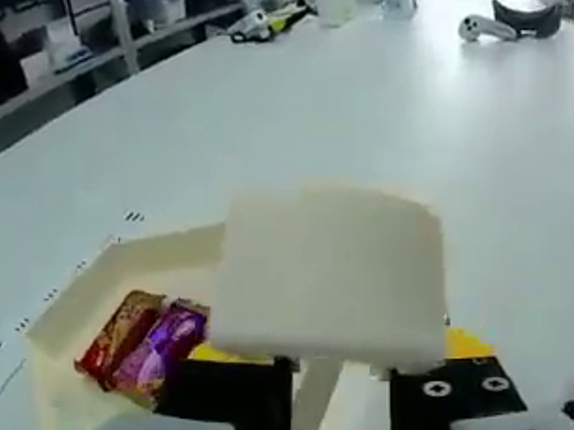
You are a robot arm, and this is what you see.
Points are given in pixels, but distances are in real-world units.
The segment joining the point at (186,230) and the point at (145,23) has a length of 260.5 cm.
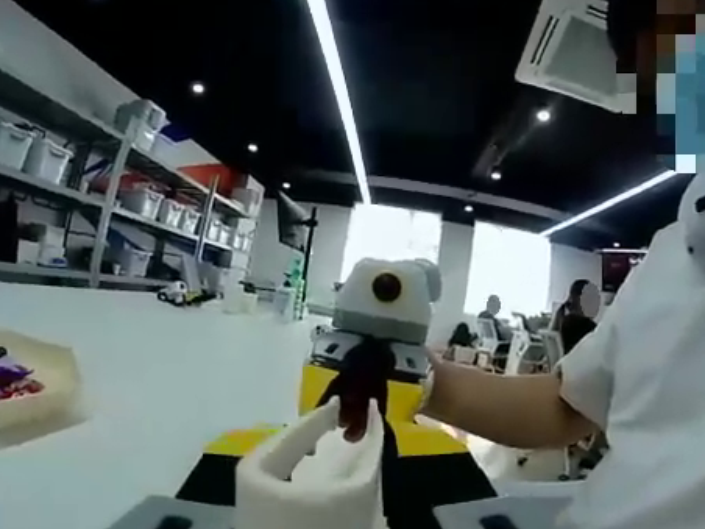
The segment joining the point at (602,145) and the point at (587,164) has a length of 51.3 cm.
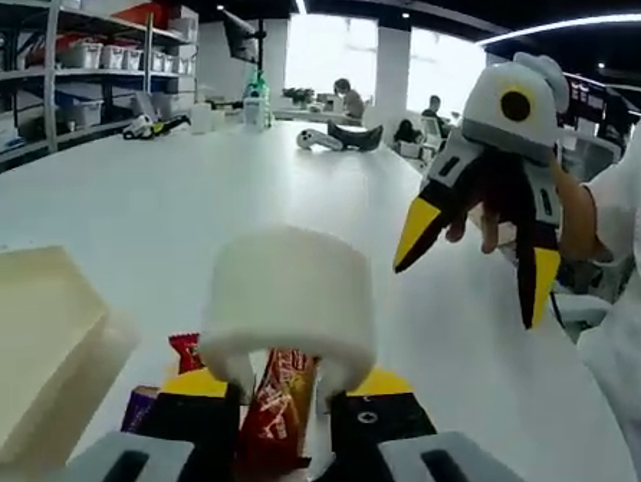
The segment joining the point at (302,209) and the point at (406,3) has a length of 509.7 cm.
